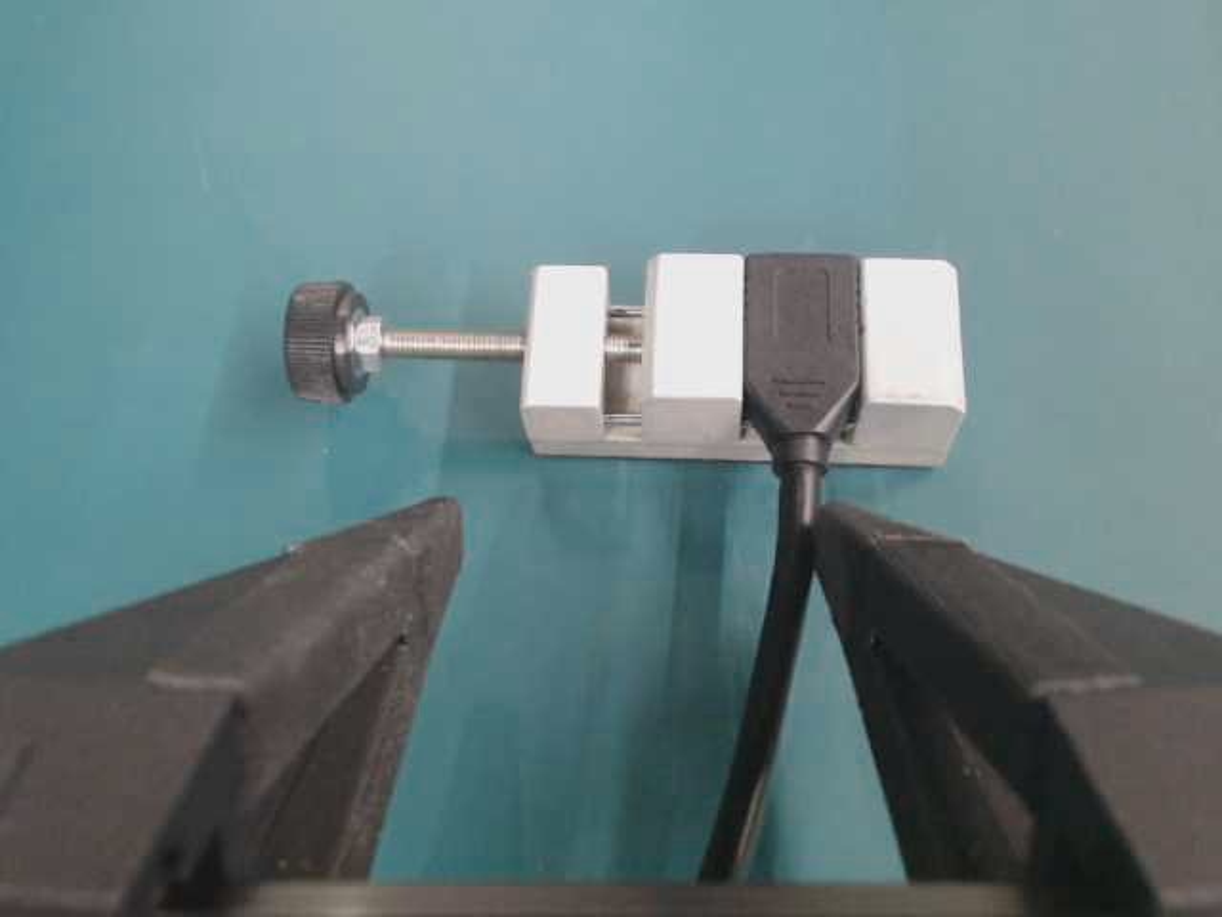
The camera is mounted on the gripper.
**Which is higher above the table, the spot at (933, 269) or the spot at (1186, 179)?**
the spot at (933, 269)

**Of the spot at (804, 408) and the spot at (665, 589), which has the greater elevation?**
the spot at (804, 408)

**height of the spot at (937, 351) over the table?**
2.4 cm

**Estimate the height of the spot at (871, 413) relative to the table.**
2.1 cm

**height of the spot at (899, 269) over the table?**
2.4 cm

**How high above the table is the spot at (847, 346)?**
2.4 cm

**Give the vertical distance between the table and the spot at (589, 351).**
1.8 cm

